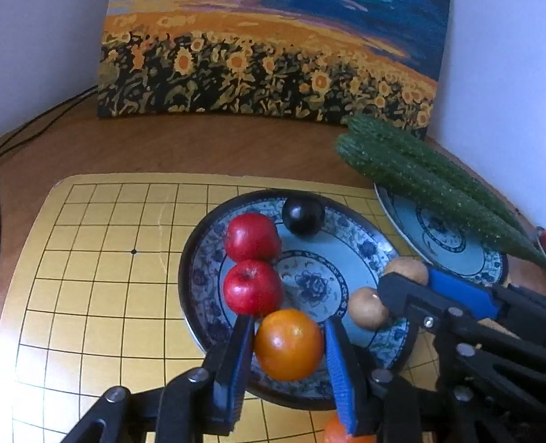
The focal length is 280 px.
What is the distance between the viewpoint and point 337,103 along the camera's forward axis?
0.344 meters

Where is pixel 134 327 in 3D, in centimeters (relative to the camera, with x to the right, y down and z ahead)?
(-7.4, 5.4, 12.4)

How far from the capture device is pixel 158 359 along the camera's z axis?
0.116 metres

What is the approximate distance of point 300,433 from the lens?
10.3 cm

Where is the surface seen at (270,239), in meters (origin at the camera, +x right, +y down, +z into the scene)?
(-0.001, 0.010, 0.148)

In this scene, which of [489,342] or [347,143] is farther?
[347,143]

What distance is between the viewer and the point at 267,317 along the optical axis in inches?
4.43

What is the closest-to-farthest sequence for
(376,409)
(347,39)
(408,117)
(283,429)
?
1. (376,409)
2. (283,429)
3. (347,39)
4. (408,117)

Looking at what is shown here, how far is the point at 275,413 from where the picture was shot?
0.110m

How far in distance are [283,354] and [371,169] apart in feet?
0.544

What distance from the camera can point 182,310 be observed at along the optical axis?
0.397ft

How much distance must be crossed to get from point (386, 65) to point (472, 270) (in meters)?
0.302

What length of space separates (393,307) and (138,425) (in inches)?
4.81

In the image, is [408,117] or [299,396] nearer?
[299,396]

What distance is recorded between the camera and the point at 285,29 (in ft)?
0.911

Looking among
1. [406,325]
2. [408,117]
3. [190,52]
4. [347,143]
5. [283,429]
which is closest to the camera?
[283,429]

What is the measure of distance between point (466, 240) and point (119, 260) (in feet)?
1.022

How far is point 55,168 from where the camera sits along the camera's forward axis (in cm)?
19.8

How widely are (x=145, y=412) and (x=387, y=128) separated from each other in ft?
0.935

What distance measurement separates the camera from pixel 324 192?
23.9 cm

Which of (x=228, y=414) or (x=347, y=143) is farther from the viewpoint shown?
(x=347, y=143)

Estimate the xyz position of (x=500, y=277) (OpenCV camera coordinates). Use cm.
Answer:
(22.0, 4.8, 19.5)

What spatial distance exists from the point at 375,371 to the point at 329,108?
1.120 ft
